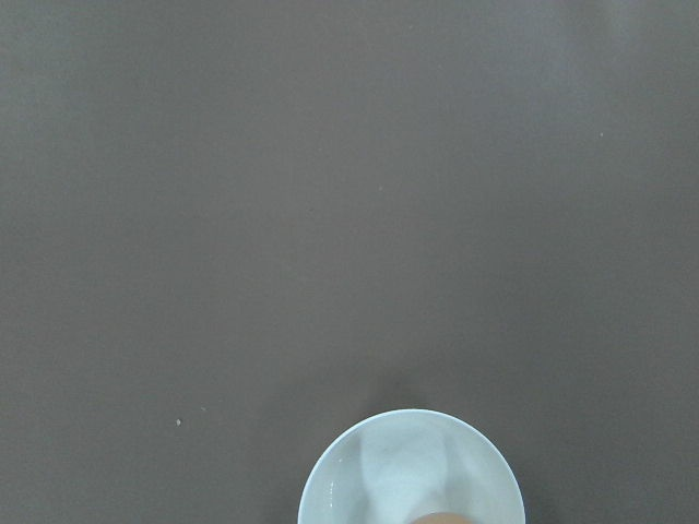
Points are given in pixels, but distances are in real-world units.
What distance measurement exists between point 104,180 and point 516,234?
270mm

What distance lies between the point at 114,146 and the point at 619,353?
353mm

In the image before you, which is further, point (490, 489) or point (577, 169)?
point (577, 169)

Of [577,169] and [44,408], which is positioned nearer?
[44,408]

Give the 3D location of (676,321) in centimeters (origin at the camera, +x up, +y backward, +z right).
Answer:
(-3.7, -32.9, 21.2)

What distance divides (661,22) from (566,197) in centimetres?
14.8

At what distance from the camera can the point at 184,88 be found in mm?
338

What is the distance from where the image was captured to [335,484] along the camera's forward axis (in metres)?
0.306

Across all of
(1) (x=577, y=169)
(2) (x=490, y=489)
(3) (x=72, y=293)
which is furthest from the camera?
(1) (x=577, y=169)

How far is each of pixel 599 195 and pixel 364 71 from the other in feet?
0.583

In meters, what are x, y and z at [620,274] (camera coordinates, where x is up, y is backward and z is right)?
(-0.006, -0.332, 0.177)

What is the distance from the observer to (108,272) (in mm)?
321

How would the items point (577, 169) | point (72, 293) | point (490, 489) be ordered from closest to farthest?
point (490, 489), point (72, 293), point (577, 169)

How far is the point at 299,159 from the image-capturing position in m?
0.334

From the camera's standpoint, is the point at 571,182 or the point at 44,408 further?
the point at 571,182

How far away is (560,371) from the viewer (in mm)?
322

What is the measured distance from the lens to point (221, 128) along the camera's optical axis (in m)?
0.335

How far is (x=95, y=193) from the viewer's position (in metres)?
0.327

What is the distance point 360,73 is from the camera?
0.343m

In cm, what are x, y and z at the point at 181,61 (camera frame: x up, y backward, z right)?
(13.6, -34.0, -11.3)

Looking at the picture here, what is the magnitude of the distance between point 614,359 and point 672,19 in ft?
0.799

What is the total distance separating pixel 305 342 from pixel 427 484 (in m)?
0.114

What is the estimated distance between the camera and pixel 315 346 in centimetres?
32.0
